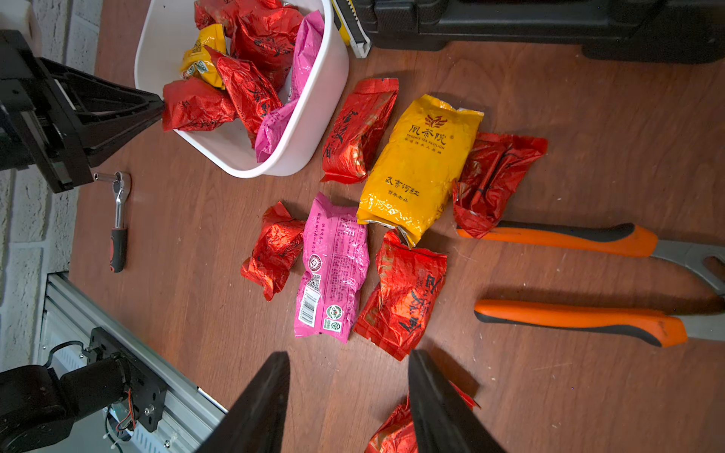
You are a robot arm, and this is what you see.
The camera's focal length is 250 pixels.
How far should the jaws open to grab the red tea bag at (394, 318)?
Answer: 1.8 inches
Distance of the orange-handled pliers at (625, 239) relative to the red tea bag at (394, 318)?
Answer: 6.1 inches
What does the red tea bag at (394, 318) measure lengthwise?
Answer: 3.1 inches
